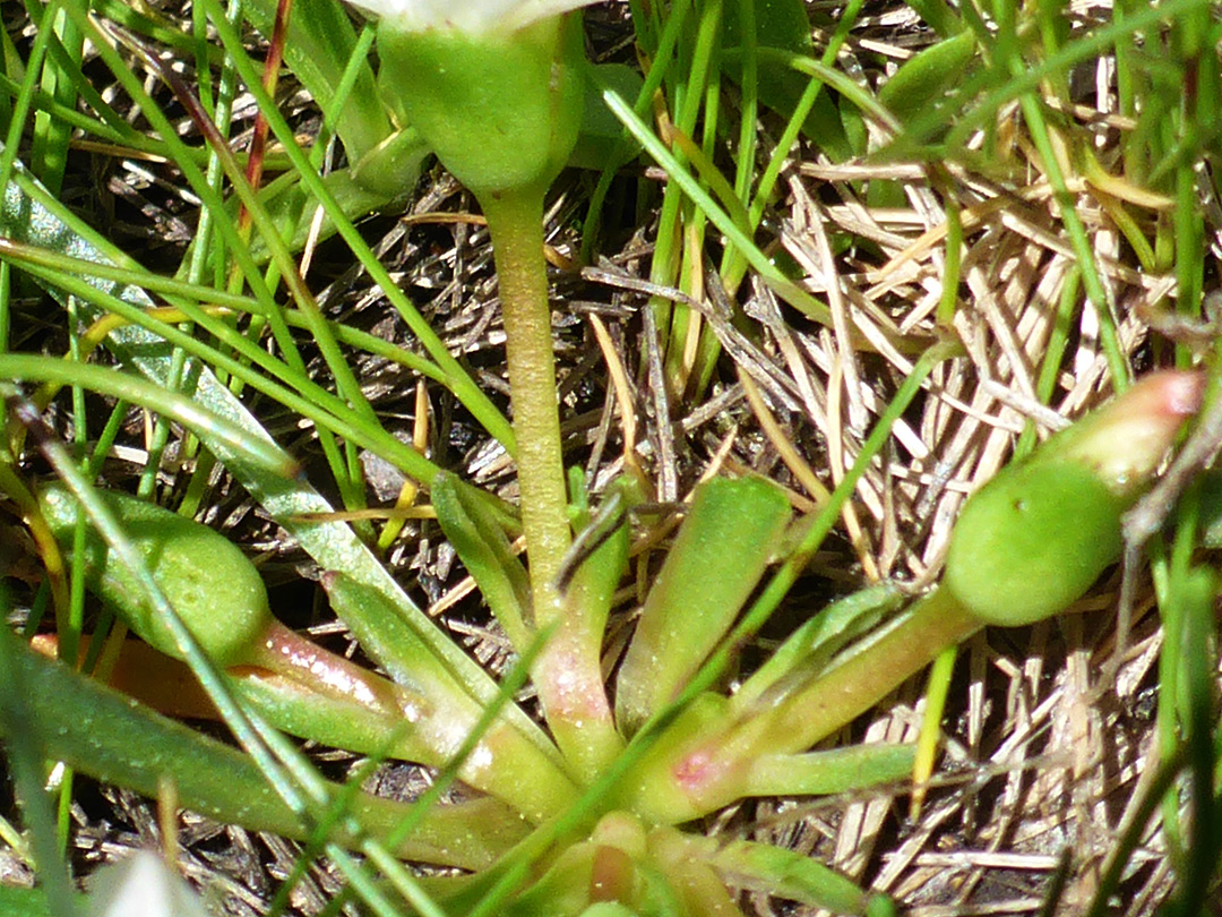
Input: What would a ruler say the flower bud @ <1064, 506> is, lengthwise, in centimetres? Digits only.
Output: 1.1
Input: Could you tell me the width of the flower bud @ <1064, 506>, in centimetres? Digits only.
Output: 0.5
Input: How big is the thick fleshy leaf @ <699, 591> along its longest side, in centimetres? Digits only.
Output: 1.1
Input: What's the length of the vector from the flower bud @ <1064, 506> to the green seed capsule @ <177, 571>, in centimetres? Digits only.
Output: 3.3
